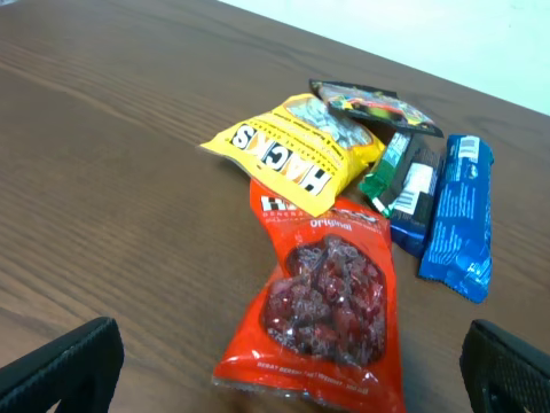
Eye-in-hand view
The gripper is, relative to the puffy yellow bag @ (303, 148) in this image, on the left.
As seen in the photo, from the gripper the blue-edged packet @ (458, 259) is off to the right.
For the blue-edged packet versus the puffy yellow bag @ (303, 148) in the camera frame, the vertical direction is down.
